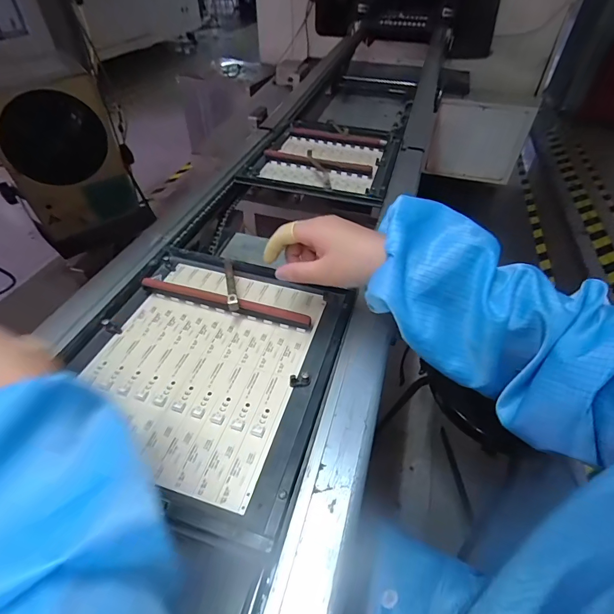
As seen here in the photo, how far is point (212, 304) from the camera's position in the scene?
0.436 meters

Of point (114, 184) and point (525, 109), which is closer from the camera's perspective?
point (114, 184)

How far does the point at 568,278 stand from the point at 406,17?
1.186 meters

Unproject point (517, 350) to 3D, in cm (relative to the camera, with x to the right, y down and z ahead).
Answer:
(20.1, 4.2, 35.4)

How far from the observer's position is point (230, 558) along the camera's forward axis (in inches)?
10.70

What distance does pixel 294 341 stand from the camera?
0.415 metres

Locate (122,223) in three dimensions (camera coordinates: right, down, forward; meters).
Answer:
(-0.307, -0.139, 0.617)

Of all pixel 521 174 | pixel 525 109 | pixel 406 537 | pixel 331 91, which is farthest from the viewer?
pixel 521 174

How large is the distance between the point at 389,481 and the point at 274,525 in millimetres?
890

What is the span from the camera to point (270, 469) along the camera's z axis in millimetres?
313

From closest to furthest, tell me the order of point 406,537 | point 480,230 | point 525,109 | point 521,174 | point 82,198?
point 480,230, point 406,537, point 82,198, point 525,109, point 521,174

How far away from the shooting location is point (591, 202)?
185.3 cm

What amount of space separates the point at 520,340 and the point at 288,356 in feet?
0.742

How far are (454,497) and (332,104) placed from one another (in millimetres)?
1205

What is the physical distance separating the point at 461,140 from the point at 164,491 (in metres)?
1.752

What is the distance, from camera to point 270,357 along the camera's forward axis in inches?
15.61

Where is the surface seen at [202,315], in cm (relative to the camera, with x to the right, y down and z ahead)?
(-12.3, 1.0, 43.7)

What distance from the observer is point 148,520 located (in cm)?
19.8

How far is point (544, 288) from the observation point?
1.086 feet

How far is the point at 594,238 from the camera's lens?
1681 millimetres

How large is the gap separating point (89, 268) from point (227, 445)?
16.44 inches

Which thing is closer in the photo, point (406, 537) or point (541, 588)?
point (541, 588)

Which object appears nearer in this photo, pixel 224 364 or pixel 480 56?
pixel 224 364
